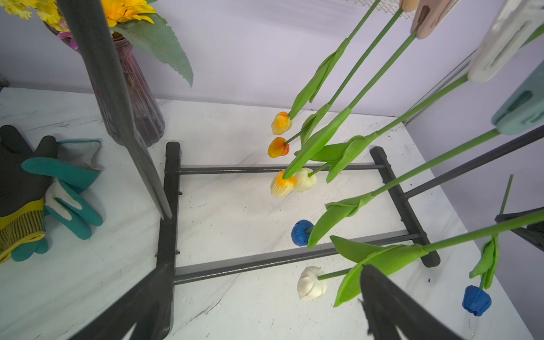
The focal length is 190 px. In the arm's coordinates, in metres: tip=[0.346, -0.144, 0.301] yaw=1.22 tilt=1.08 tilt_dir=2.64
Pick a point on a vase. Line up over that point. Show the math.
Vase: at (146, 112)
Where the gripper would land: (222, 295)
Gap right in the image: about -0.184 m
Gap up in the image: about 0.269 m
Image right, in the arm's axes = (cos(yaw), sin(yaw)) = (cos(1.22), sin(1.22)) = (0.344, 0.939)
Image up, in the arm's axes = (-sin(yaw), cos(yaw)) = (-0.939, 0.344)
Move = gap right * image right + gap up * image up = -0.184 * (0.344, 0.939) + 0.269 * (-0.939, 0.344) = (-0.316, -0.080) m
Goal = tip + move = (0.346, -0.144) + (-0.316, -0.080) = (0.030, -0.224) m
Length of the move = sqrt((-0.316)^2 + (-0.080)^2) = 0.326 m
Lined up to begin with (within 0.02 m)? 0.326 >= 0.02, so no
